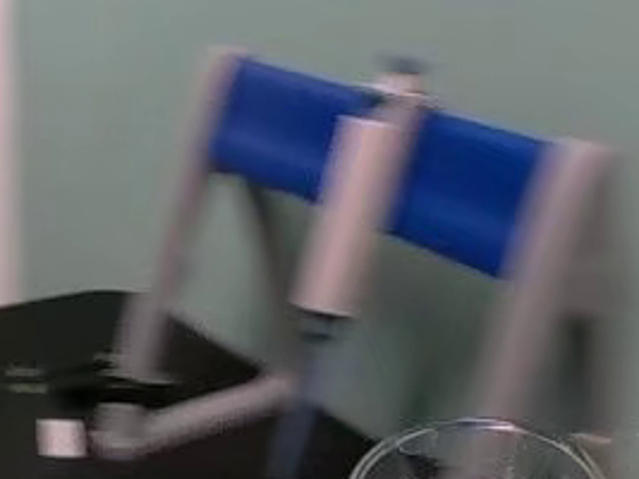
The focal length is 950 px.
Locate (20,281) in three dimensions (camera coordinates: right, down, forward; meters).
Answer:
(-0.342, 0.049, 1.137)

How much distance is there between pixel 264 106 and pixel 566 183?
8.80 inches

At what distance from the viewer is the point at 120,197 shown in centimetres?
92.9

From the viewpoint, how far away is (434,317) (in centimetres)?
63.2

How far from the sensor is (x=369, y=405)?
2.276ft

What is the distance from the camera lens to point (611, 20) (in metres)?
0.491

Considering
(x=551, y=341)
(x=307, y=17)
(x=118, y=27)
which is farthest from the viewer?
(x=118, y=27)

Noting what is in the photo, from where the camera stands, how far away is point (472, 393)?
24.12 inches

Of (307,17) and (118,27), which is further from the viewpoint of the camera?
(118,27)

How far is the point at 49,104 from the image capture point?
1.016 m

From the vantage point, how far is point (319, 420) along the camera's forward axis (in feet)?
2.335

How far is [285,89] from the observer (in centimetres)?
56.1

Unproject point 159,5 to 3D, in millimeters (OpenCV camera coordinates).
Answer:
(-134, -198, 827)

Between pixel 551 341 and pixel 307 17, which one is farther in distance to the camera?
pixel 307 17

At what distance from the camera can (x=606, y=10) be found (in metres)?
0.493

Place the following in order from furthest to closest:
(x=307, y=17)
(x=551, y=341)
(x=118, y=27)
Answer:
1. (x=118, y=27)
2. (x=307, y=17)
3. (x=551, y=341)

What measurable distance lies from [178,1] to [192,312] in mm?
271

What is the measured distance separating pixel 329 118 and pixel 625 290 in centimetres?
19.2

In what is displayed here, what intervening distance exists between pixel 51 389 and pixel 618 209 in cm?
30.4

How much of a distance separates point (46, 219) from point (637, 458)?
75.7cm

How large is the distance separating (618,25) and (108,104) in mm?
557

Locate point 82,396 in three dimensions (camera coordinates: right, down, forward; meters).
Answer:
(-0.110, 0.074, 0.455)
